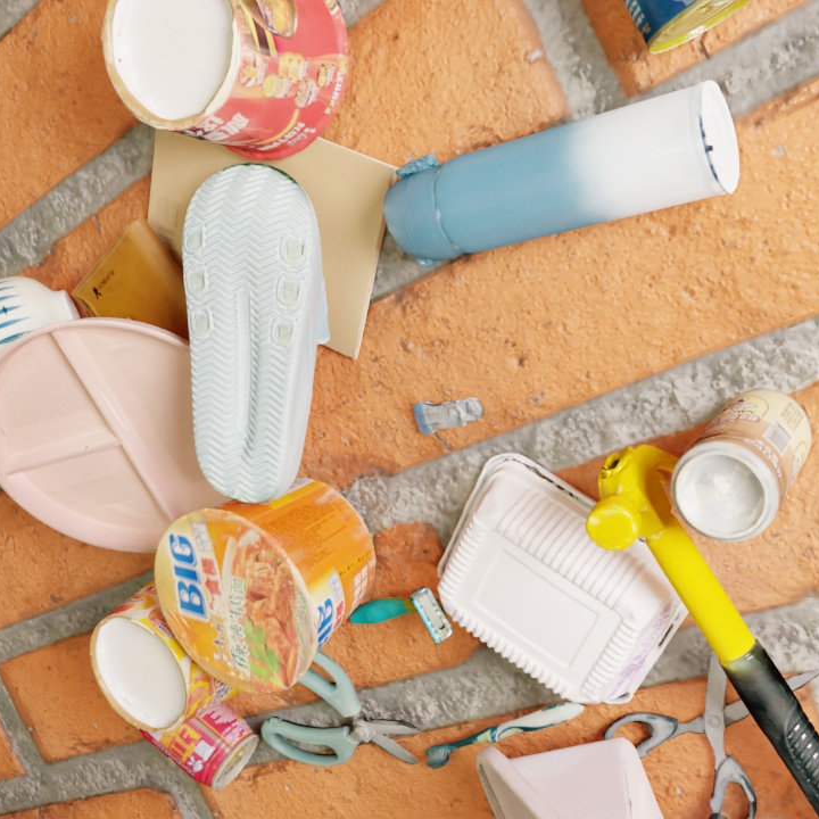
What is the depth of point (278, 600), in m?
0.758
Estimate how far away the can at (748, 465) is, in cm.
60.4
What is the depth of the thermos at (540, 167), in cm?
63.8
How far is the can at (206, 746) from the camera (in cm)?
95.3
